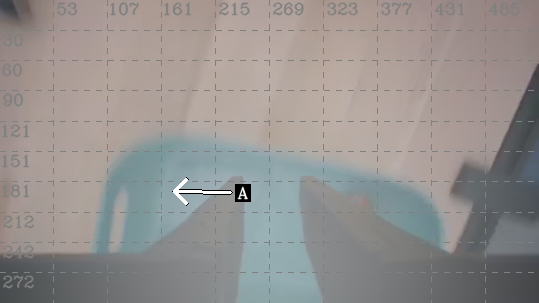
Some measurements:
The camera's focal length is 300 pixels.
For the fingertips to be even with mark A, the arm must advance 7.2 centimeters.
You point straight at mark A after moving 5.3 centimeters left and 4.2 centimeters down.
